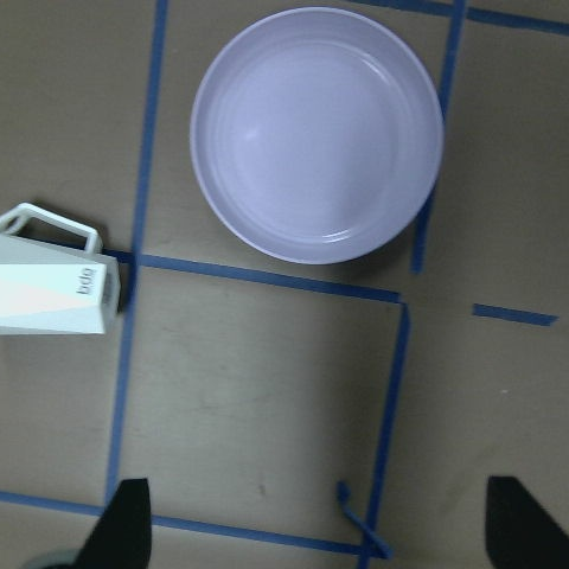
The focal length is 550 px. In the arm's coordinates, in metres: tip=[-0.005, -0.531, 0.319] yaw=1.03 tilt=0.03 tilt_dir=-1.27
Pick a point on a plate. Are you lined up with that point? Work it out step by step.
Plate: pixel (318, 125)
Going straight down, the gripper lands at: (300, 303)
Error right in the picture ~ 0.015 m
Error up in the picture ~ 0.151 m
Picture right, in the arm's axes = (cos(yaw), sin(yaw)) = (cos(1.03), sin(1.03)) = (0.515, 0.857)
Picture up, in the arm's axes = (-sin(yaw), cos(yaw)) = (-0.857, 0.515)
Move = error right * picture right + error up * picture up = 0.015 * (0.515, 0.857) + 0.151 * (-0.857, 0.515) = (-0.122, 0.091) m
Goal = tip + move = (-0.005, -0.531) + (-0.122, 0.091) = (-0.127, -0.440) m
Length of the move = sqrt((-0.122)**2 + 0.091**2) = 0.152 m
Lined up (within 0.02 m)? 0.152 >= 0.02, so no
